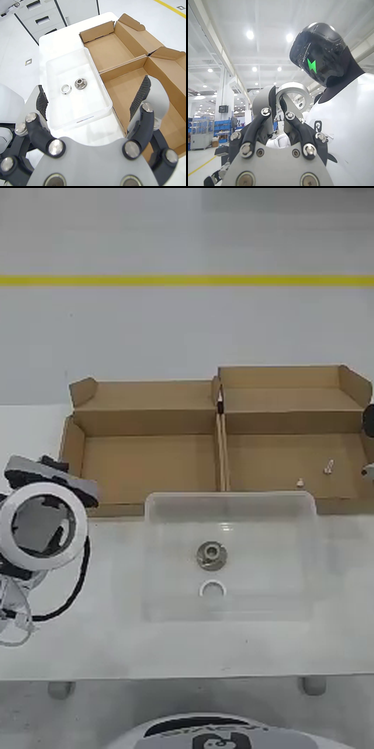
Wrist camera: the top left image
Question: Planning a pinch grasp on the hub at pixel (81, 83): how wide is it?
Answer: 5.6 centimetres.

